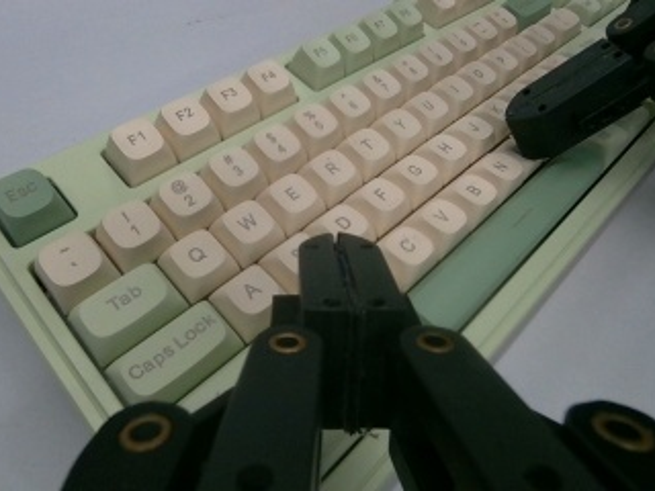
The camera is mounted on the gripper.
Of the spot at pixel 408,408 and the spot at pixel 543,187, the one in front from the camera's view is the spot at pixel 408,408.
The distance of the spot at pixel 168,365 from the spot at pixel 240,279 is about 3.1 centimeters.
Along the camera's viewing axis, the spot at pixel 240,279 is 12.6 centimeters out.
Relative to the camera, the spot at pixel 168,365 sits at a depth of 10.8 centimeters.
Comparing the spot at pixel 351,207 with the spot at pixel 44,82, the nearer to the camera is the spot at pixel 351,207.
From where the picture was taken, the spot at pixel 379,27 is about 20.2 centimeters away.
The distance of the spot at pixel 379,27 from the spot at pixel 543,187 is about 10.0 centimeters.
